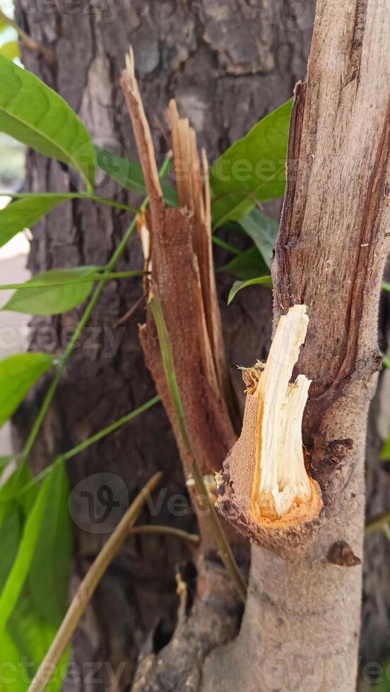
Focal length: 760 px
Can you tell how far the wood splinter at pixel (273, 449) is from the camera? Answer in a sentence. The distance from the camera to the wood splinter at pixel (273, 449) comes out to 25.0 centimeters.
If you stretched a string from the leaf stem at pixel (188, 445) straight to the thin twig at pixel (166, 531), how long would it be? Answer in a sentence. The leaf stem at pixel (188, 445) and the thin twig at pixel (166, 531) are 8.7 centimeters apart.
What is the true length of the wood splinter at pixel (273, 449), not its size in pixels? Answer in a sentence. In the real world, the longest dimension of the wood splinter at pixel (273, 449) is about 8.1 centimeters.
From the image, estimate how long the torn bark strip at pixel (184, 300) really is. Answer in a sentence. End to end, the torn bark strip at pixel (184, 300) spans about 22.2 centimeters.
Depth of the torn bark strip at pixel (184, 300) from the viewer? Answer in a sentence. The torn bark strip at pixel (184, 300) appears at a camera distance of 33.7 centimeters.
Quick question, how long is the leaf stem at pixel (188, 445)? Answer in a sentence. The estimated length of the leaf stem at pixel (188, 445) is 13.9 centimeters.
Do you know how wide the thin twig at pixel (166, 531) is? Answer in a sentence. A grasp on the thin twig at pixel (166, 531) requires a jaw opening of about 0.4 centimeters.
